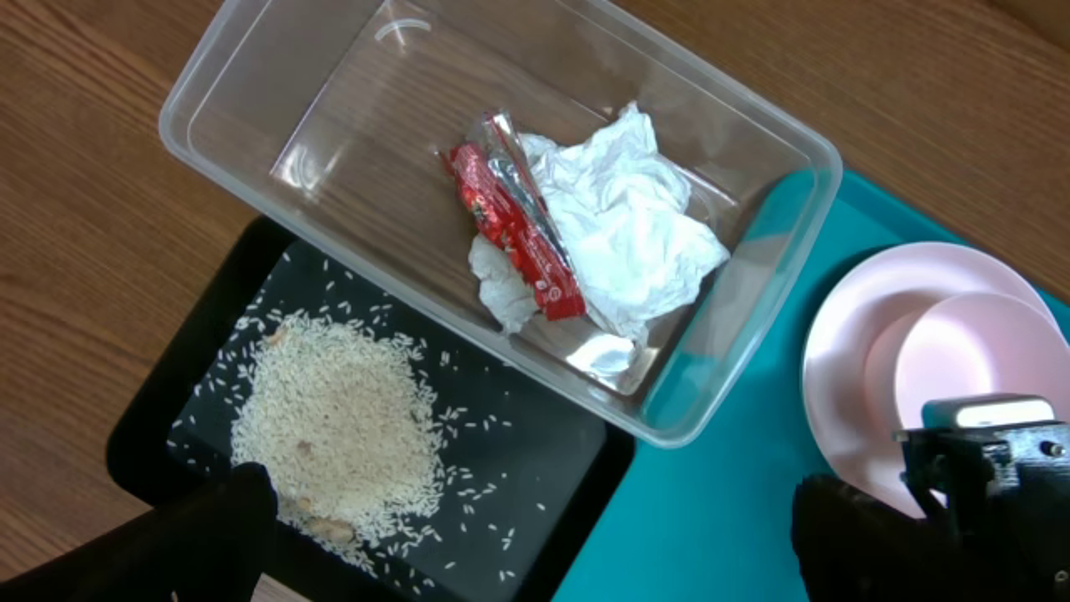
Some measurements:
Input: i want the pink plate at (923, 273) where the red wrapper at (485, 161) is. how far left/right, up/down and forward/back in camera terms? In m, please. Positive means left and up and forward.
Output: [0.299, 0.063, -0.051]
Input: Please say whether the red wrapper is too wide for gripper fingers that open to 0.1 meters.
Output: no
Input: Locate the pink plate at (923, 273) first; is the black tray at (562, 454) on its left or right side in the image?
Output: left
